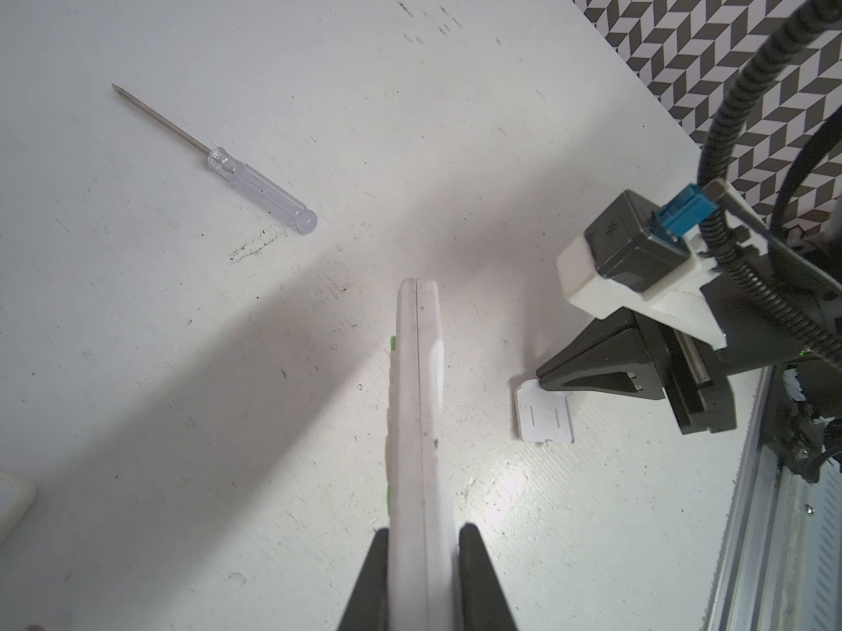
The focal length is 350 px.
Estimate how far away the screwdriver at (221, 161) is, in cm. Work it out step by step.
Actual size ≈ 15.7 cm
Opposite edges: (112, 84), (314, 228)
Size in the image = √((314 - 112)² + (228 - 84)²) = 248 px
Depth = focal length × actual size / size in the image = 350 × 15.7 / 248 = 22.2 cm
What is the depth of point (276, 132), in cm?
26.8
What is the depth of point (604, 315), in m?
0.179
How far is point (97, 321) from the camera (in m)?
0.189
